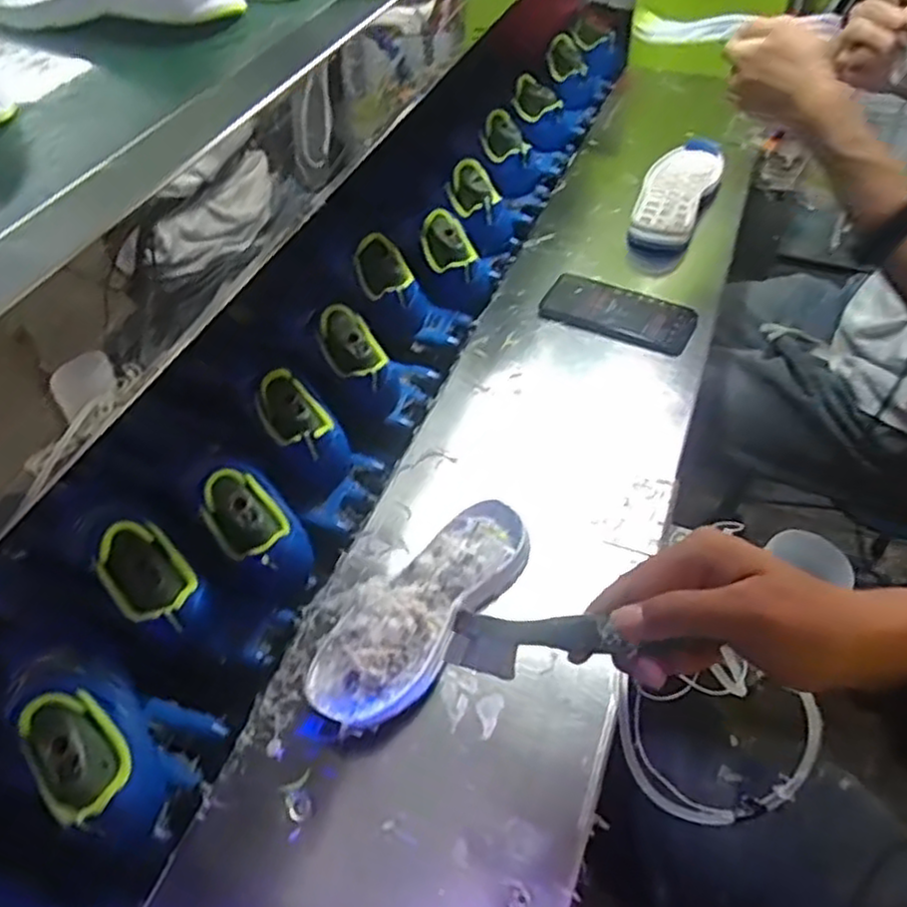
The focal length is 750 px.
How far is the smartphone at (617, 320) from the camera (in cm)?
81.3
